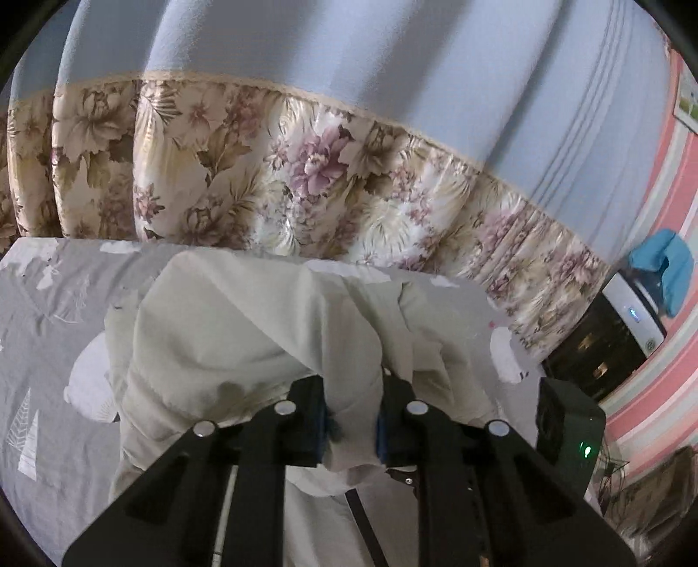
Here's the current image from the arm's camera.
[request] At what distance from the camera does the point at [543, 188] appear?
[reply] Maybe 48.3 cm.
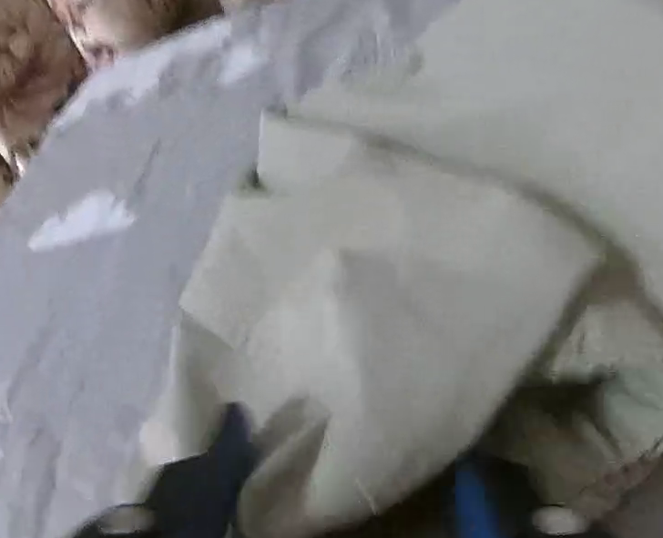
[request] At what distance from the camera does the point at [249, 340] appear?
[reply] Maybe 12.2 cm.
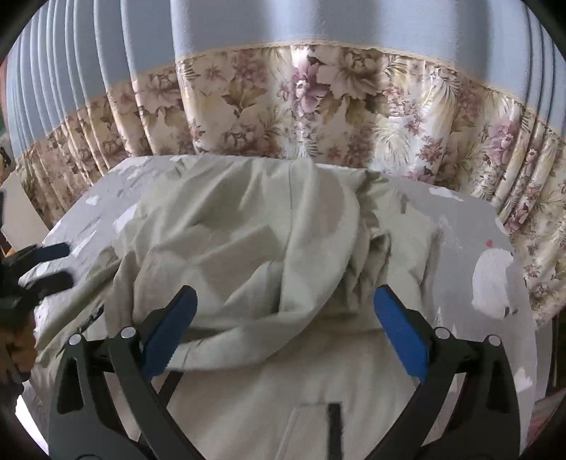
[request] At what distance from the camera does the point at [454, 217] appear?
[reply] Maybe 28.5 cm.
